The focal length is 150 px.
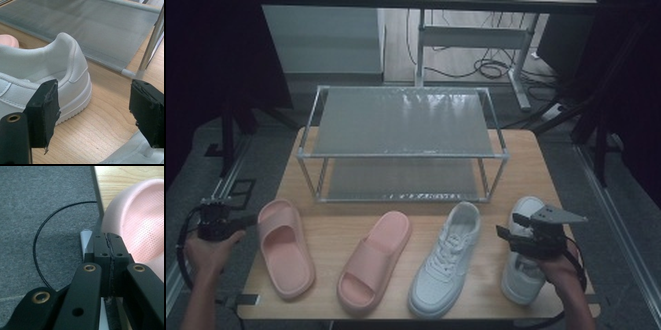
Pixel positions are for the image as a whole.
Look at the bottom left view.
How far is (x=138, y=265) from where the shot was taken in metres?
0.077

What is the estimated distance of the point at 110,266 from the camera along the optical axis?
0.280 feet

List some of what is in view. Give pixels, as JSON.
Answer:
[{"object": "black cable", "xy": [34, 247]}]

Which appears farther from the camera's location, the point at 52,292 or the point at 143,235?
the point at 143,235

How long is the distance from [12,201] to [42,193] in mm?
175

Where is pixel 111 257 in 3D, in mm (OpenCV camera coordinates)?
(17, 6, 86)

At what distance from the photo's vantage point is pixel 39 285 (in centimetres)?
74.0

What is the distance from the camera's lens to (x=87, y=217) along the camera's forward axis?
908mm

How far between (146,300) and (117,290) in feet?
0.101

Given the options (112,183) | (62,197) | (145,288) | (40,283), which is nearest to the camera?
(145,288)

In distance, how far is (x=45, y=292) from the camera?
0.214 ft

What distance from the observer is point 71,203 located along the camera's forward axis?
0.927 m

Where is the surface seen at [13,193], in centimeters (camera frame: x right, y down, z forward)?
(-39.2, -31.6, 90.0)

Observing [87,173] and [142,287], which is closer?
[142,287]

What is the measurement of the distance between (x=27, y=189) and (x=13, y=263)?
45.5 cm

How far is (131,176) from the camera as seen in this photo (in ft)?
0.570

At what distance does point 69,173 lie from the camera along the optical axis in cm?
100.6
